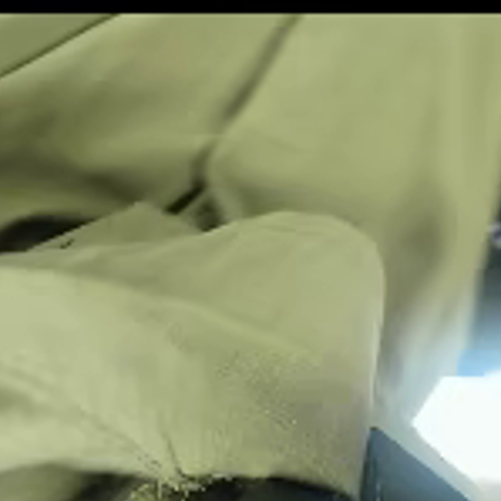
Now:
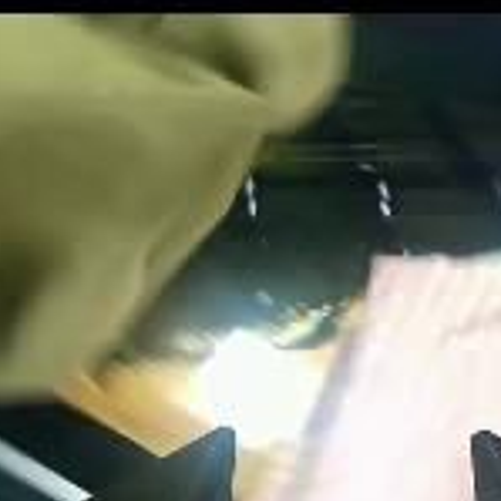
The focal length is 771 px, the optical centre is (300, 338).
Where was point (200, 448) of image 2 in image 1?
on the gripper
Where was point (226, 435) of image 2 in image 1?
on the gripper
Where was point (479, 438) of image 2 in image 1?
on the gripper
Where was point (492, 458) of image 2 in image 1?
on the gripper
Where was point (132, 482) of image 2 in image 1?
on the gripper
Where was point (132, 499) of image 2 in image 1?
on the gripper
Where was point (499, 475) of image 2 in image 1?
on the gripper
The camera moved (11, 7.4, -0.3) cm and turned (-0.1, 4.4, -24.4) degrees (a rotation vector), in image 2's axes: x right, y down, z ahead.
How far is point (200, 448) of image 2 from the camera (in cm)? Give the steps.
Match in image 1: it moves with the camera, so can't triangulate
Estimated depth ≈ 15.0 cm
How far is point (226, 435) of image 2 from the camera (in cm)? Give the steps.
Match in image 1: it moves with the camera, so can't triangulate
Estimated depth ≈ 16.2 cm
